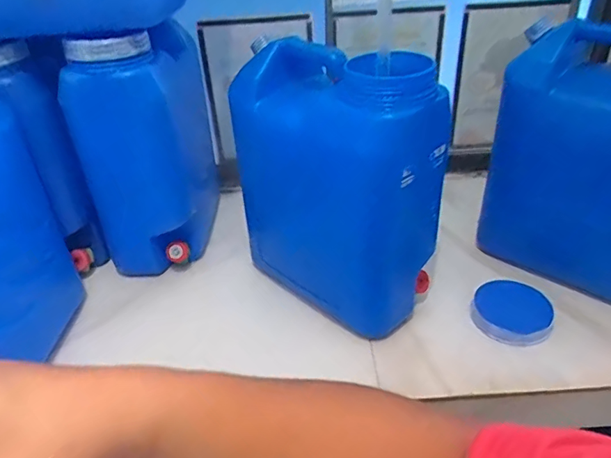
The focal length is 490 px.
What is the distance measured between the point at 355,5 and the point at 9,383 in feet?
2.983

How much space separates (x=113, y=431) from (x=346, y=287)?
0.551 meters

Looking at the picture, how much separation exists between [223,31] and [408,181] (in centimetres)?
60.1

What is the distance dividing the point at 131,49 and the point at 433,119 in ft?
1.426

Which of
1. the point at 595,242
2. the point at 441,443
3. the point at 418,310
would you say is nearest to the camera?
the point at 441,443

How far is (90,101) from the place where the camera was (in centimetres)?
71.8

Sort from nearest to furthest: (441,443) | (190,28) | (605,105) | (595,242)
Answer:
(441,443) → (605,105) → (190,28) → (595,242)

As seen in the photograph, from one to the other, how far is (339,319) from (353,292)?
2.47 inches

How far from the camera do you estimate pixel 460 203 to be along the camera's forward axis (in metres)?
1.120

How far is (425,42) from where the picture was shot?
3.455 ft

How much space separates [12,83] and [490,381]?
0.813m

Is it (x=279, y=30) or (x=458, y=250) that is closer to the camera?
(x=458, y=250)

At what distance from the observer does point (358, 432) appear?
0.289 meters

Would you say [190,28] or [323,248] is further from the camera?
[190,28]

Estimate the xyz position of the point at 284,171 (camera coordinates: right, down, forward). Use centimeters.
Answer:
(-3.0, -8.5, 72.5)

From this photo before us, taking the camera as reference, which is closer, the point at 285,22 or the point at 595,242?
the point at 285,22

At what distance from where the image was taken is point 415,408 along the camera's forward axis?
31.3 centimetres

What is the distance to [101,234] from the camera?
2.996 feet

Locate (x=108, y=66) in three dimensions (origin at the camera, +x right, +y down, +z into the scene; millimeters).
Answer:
(-278, -230, 694)

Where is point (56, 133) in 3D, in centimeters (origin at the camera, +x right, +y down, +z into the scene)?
(-39.5, -15.1, 77.7)

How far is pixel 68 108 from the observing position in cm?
73.9

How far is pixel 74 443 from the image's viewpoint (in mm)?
217

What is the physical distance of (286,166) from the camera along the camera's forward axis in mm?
719
